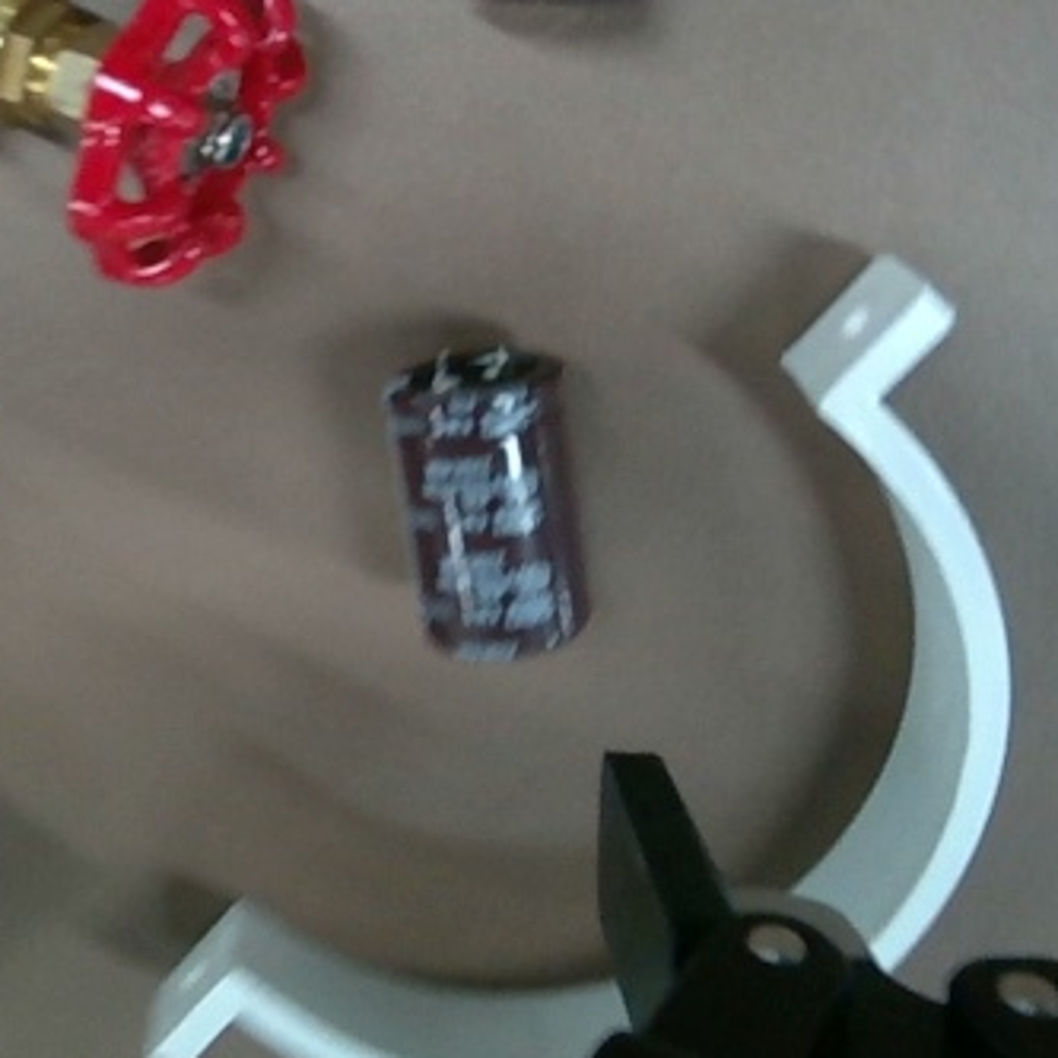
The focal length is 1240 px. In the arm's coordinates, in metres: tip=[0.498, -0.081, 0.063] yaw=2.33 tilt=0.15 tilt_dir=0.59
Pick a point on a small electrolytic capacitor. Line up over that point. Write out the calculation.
Small electrolytic capacitor: at (484, 500)
Spot straight below the gripper: (324, 608)
Error right in the image ≈ 0.028 m
Error up in the image ≈ 0.030 m
Image right, in the arm's axes = (cos(yaw), sin(yaw)) = (cos(2.33), sin(2.33)) = (-0.688, 0.725)
Image up, in the arm's axes = (-sin(yaw), cos(yaw)) = (-0.725, -0.688)
Move = error right × image right + error up × image up = 0.028 × (-0.688, 0.725) + 0.030 × (-0.725, -0.688) = (-0.041, 0.000) m
Goal = tip + move = (0.498, -0.081) + (-0.041, 0.000) = (0.457, -0.081) m
Length of the move = √((-0.041)² + 0.000²) = 0.041 m
Lined up already (within 0.02 m)? 0.041 ≥ 0.02, so no
